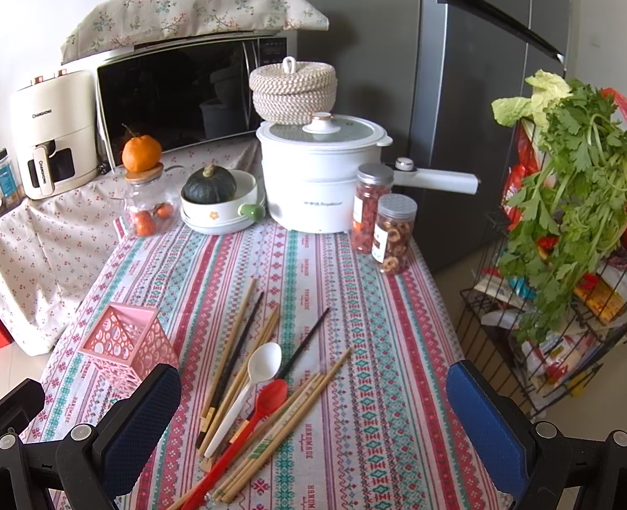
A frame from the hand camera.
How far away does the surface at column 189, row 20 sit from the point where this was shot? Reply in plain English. The camera is 481mm from the surface at column 189, row 20.
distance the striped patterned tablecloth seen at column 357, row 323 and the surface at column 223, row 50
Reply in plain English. Just about 650mm.
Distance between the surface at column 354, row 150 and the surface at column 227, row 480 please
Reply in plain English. That's roughly 480mm.
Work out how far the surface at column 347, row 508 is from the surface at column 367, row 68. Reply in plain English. I get 883mm.
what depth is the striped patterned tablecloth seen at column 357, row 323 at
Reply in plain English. About 421mm from the camera.
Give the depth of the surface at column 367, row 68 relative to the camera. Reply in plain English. Approximately 704mm.
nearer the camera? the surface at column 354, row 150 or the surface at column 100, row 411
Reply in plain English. The surface at column 100, row 411 is closer to the camera.
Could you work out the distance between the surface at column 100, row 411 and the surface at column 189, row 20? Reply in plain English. It comes to 723mm.
